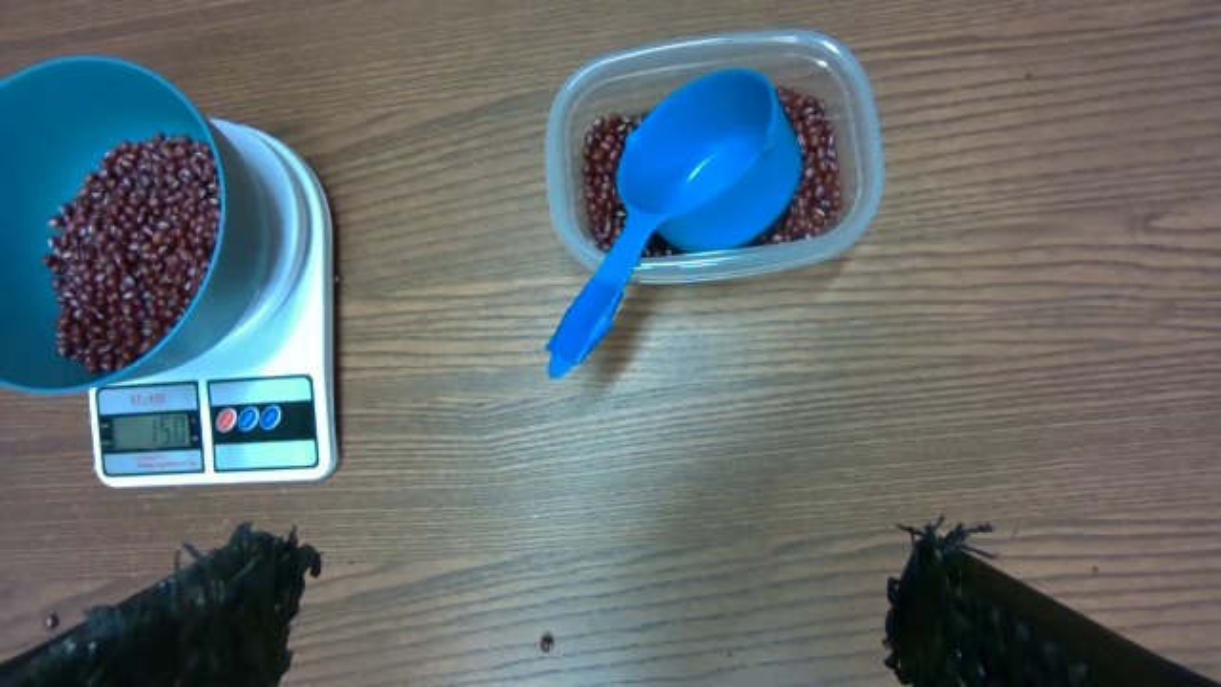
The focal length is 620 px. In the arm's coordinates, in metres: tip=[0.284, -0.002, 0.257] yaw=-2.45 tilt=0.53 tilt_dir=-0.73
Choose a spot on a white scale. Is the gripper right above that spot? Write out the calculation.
White scale: pixel (222, 420)
Spot straight below the gripper: (646, 443)
Error right in the picture: about -0.254 m
Error up in the picture: about 0.009 m
Picture right, in the arm's axes = (cos(yaw), sin(yaw)) = (cos(-2.45), sin(-2.45)) = (-0.770, -0.638)
Picture up, in the arm's axes = (-sin(yaw), cos(yaw)) = (0.638, -0.770)
Move = error right * picture right + error up * picture up = -0.254 * (-0.770, -0.638) + 0.009 * (0.638, -0.770) = (0.201, 0.155) m
Target = tip + move = (0.284, -0.002) + (0.201, 0.155) = (0.485, 0.153) m
Length of the move = sqrt(0.201^2 + 0.155^2) = 0.254 m
Lined up (within 0.02 m)? 0.254 >= 0.02, so no
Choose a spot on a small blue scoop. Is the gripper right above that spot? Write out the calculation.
Small blue scoop: pixel (697, 140)
Spot straight below the gripper: (646, 443)
Error right in the picture: about 0.028 m
Error up in the picture: about 0.167 m
Picture right, in the arm's axes = (cos(yaw), sin(yaw)) = (cos(-2.45), sin(-2.45)) = (-0.770, -0.638)
Picture up, in the arm's axes = (-sin(yaw), cos(yaw)) = (0.638, -0.770)
Move = error right * picture right + error up * picture up = 0.028 * (-0.770, -0.638) + 0.167 * (0.638, -0.770) = (0.085, -0.146) m
Target = tip + move = (0.284, -0.002) + (0.085, -0.146) = (0.369, -0.148) m
Length of the move = sqrt(0.085^2 + (-0.146)^2) = 0.169 m
Lined up (within 0.02 m)? 0.169 >= 0.02, so no
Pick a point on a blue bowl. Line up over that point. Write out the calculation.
Blue bowl: pixel (82, 104)
Spot straight below the gripper: (646, 443)
Error right in the picture: about -0.300 m
Error up in the picture: about 0.180 m
Picture right, in the arm's axes = (cos(yaw), sin(yaw)) = (cos(-2.45), sin(-2.45)) = (-0.770, -0.638)
Picture up, in the arm's axes = (-sin(yaw), cos(yaw)) = (0.638, -0.770)
Move = error right * picture right + error up * picture up = -0.300 * (-0.770, -0.638) + 0.180 * (0.638, -0.770) = (0.346, 0.053) m
Target = tip + move = (0.284, -0.002) + (0.346, 0.053) = (0.630, 0.051) m
Length of the move = sqrt(0.346^2 + 0.053^2) = 0.350 m
Lined up already (within 0.02 m)? 0.350 >= 0.02, so no
